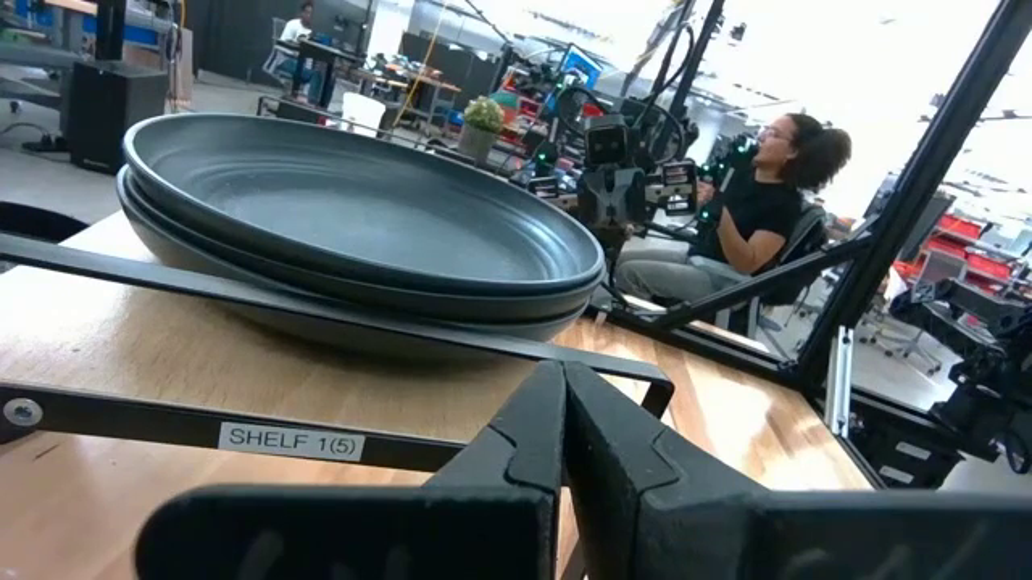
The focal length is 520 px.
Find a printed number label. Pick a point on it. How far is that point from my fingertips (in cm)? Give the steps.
Where the fingertips would meet: at (567, 385), depth ≈ 11.0 cm
Printed number label: at (266, 440), depth ≈ 14.1 cm
Ahead = object depth - fingertip depth = 14.1 - 11.0 = 3.1 cm
Right of the fingertips ≈ -7.8 cm
Down from the fingertips ≈ 2.1 cm
Distance = √(ahead² + right² + down²) = √(3.1² + (-7.8)² + 2.1²) = 8.7 cm
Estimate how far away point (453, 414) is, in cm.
17.0
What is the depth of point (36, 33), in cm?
326.7
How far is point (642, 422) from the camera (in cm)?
7.6
